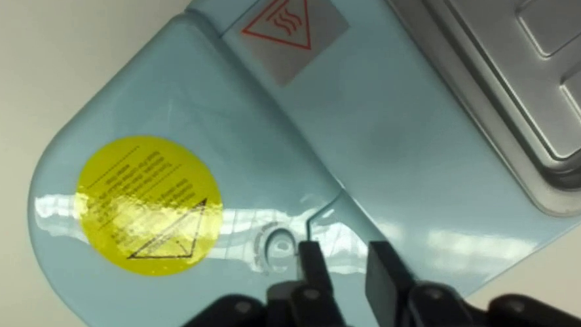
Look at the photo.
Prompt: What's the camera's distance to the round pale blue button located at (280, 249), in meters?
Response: about 0.214 m

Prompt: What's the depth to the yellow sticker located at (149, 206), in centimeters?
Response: about 21.0 cm

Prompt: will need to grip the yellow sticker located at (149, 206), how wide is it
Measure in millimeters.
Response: about 65 mm

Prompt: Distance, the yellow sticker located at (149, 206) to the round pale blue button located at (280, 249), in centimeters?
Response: about 6.1 cm

